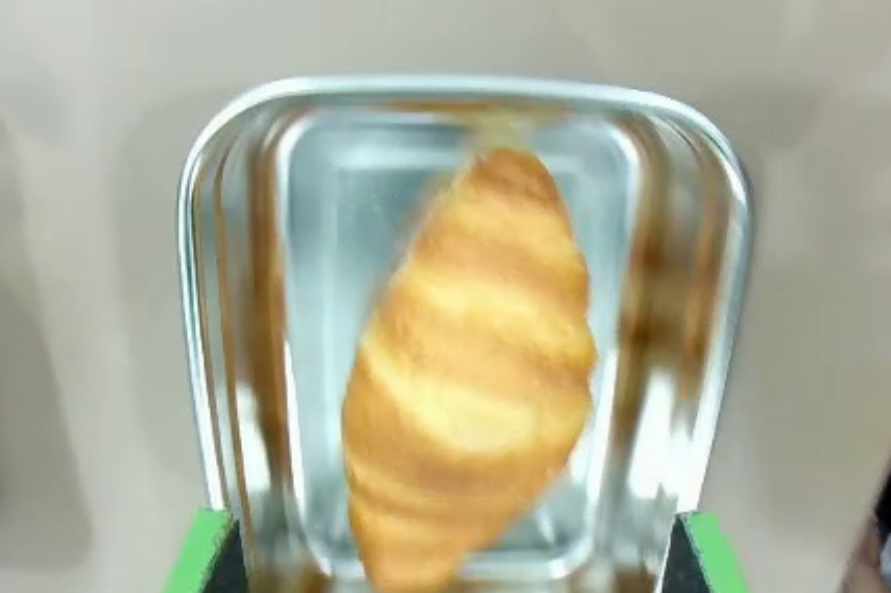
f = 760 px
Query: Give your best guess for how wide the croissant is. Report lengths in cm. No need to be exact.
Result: Roughly 6 cm
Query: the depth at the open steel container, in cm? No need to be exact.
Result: Roughly 19 cm
